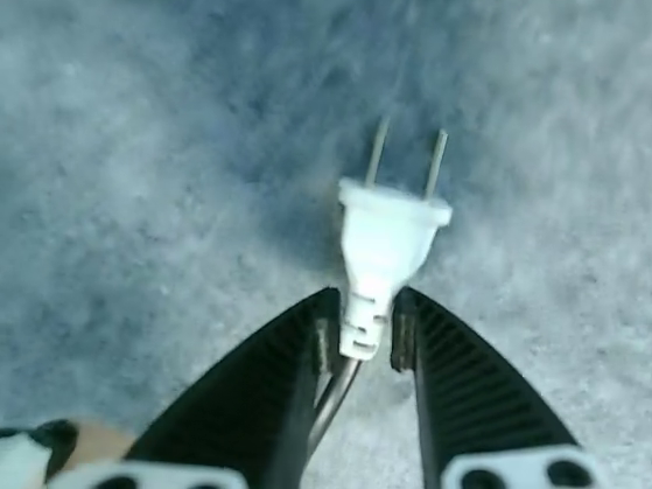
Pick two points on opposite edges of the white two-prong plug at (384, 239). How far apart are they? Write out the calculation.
Actual span: about 2.3 cm
Opposite edges: (341, 239), (433, 239)
Apparent span = 433 - 341 = 92 px
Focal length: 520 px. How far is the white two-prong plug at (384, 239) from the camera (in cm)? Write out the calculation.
Distance from the camera = focal length * actual span / apparent span = 520 * 2.3 / 92 = 13.0 cm
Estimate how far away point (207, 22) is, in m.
0.119
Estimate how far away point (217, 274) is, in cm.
14.2
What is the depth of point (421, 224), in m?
0.123
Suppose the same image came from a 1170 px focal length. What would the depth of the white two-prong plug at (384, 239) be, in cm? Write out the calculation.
Distance from the camera = focal length * actual span / apparent span = 1170 * 2.3 / 92 = 29.2 cm
